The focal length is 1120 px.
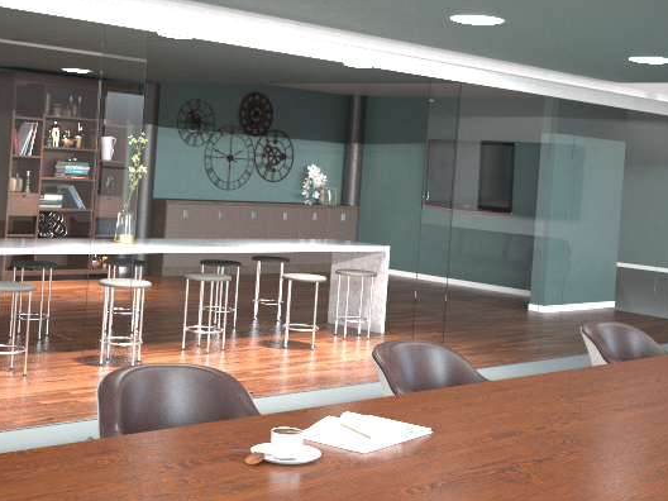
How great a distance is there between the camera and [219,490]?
2.10 metres

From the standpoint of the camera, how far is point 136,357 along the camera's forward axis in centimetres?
728

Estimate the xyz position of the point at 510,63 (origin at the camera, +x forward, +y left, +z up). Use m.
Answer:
(6.96, -1.11, 1.17)

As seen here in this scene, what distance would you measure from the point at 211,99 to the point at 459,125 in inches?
254

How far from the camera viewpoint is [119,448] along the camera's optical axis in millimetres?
2347

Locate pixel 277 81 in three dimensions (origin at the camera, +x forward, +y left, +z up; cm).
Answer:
(1006, 51, 152)

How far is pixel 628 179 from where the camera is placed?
8.25 metres

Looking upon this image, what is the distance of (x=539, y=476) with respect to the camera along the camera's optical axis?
2.34 meters

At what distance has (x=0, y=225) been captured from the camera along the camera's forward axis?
15.6 ft

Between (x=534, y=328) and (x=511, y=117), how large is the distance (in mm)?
1456

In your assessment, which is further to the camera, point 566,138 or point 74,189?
point 566,138

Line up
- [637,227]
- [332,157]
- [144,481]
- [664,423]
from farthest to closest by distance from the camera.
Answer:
[332,157]
[637,227]
[664,423]
[144,481]

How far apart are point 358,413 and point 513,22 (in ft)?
9.21

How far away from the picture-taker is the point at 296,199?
13.9 m

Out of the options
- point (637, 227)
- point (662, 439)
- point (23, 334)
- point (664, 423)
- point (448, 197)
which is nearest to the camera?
point (662, 439)

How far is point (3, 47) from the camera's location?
4665 mm

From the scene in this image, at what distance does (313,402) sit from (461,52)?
86.8 inches

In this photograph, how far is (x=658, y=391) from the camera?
3.38 m

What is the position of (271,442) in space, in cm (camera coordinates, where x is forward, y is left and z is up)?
(234, 13, -39)

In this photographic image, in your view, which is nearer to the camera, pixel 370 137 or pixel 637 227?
pixel 637 227

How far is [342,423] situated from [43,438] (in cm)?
277

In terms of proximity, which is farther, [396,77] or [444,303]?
[396,77]

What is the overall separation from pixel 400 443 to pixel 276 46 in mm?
3502
